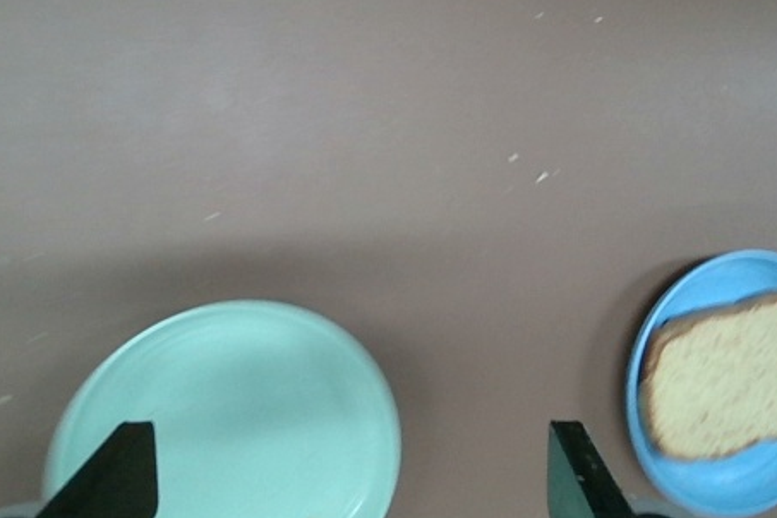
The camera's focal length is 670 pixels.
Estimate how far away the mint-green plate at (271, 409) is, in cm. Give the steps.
Actual span: about 20.5 cm
Edges: (54, 444), (398, 444)
Apparent span = 398 - 54 = 344 px
Depth = focal length * actual span / apparent span = 670 * 20.5 / 344 = 39.9 cm
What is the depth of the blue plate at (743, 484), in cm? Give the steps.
Actual span: about 19.8 cm
Edges: (738, 252), (738, 517)
Apparent span = 517 - 252 = 265 px
Depth = focal length * actual span / apparent span = 670 * 19.8 / 265 = 50.1 cm
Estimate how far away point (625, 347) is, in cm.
49.3
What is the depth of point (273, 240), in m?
0.421
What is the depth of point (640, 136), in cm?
49.2
